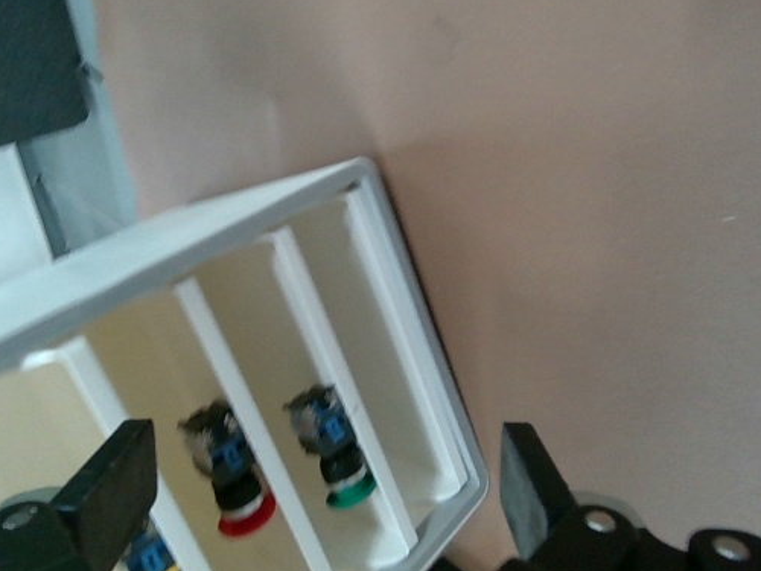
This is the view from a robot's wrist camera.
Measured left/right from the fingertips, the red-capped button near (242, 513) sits 6.6 centimeters to the left.
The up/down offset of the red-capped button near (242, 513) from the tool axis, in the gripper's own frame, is 13.0 centimeters down.
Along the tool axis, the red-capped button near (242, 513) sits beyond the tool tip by 19.0 centimeters.
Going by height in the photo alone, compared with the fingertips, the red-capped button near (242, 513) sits lower.
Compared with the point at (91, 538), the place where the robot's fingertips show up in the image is higher.
